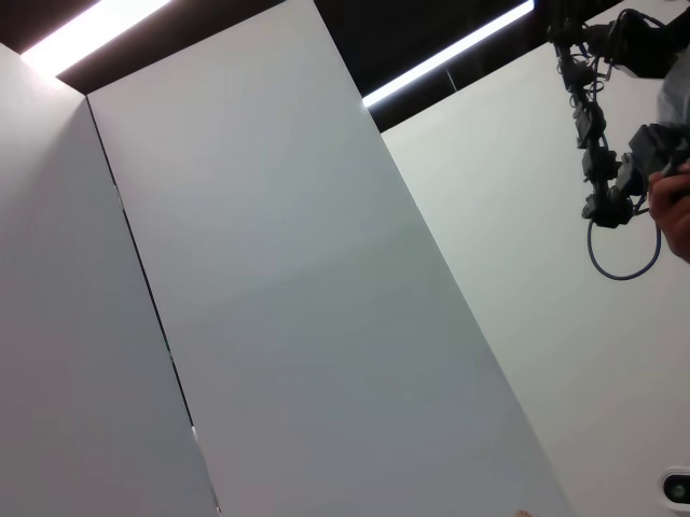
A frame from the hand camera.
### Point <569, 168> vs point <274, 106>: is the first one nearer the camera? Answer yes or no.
No

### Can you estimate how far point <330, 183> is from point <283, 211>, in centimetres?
8.7 cm

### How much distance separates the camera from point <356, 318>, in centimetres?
94.7 cm

